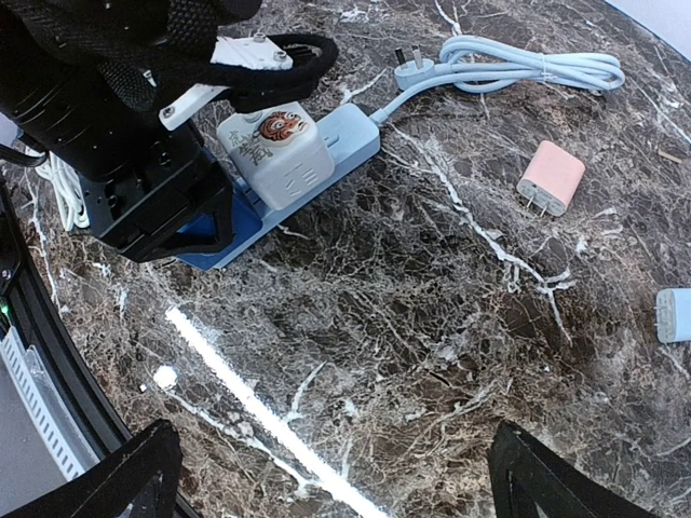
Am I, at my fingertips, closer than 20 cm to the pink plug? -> no
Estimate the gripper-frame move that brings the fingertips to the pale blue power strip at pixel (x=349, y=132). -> right: 1.0 cm, up: 5.8 cm, forward: 22.9 cm
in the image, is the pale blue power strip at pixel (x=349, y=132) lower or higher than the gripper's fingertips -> higher
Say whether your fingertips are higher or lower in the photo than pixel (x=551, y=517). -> higher
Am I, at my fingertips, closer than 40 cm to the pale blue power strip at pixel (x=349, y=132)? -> yes
